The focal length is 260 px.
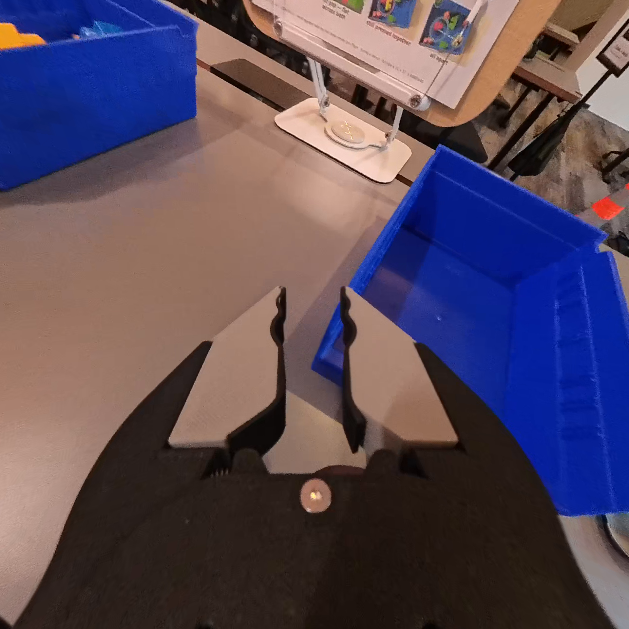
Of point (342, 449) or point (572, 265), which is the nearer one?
point (342, 449)

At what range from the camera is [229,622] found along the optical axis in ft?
0.12

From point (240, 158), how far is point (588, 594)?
17.74 inches

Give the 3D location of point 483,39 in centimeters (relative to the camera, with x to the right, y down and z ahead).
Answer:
(17.4, -28.4, 27.2)

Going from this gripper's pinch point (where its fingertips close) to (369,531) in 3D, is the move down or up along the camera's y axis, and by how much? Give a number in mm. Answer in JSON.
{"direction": "down", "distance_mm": 52}

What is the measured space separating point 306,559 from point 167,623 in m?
0.02

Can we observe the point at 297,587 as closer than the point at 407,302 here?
Yes

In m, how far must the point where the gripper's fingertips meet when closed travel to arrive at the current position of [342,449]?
0.14

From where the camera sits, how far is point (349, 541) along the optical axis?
0.145ft

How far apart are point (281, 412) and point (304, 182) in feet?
1.23

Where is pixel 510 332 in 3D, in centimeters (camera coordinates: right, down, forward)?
(24.3, 2.2, 32.7)

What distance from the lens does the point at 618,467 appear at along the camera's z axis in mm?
171

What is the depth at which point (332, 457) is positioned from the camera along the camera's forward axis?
8.28 inches

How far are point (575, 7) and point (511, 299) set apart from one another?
8442 millimetres

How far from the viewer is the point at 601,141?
3.81 m

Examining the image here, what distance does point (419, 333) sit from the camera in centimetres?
29.0

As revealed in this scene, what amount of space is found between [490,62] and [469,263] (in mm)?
220

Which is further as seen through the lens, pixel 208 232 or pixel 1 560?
pixel 208 232

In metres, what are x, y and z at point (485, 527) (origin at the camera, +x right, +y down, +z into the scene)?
(0.030, 0.037, 0.046)

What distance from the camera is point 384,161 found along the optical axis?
46.0 cm

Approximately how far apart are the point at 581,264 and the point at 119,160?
1.818 feet

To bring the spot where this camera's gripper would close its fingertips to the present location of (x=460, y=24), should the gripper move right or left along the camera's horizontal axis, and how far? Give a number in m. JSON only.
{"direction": "right", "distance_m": 0.151}

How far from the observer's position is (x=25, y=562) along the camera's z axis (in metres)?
0.15

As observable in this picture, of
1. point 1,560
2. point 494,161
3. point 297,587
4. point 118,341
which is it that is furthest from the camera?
point 494,161

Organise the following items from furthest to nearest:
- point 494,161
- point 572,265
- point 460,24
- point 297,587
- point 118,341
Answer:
point 494,161
point 572,265
point 460,24
point 118,341
point 297,587

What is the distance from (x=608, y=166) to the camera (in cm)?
303.8

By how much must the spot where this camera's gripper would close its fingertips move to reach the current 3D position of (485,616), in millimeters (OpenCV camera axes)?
(24, 57, -115)
